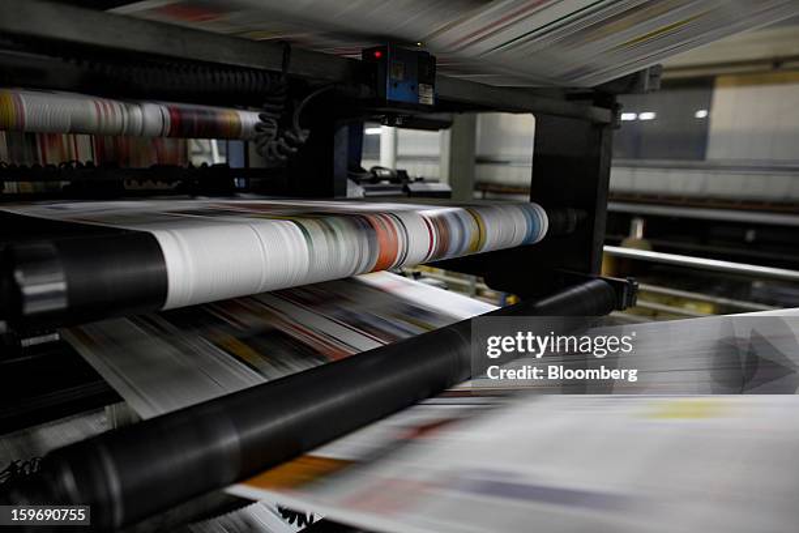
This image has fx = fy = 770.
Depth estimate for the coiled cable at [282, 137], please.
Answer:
Its depth is about 142.9 cm.
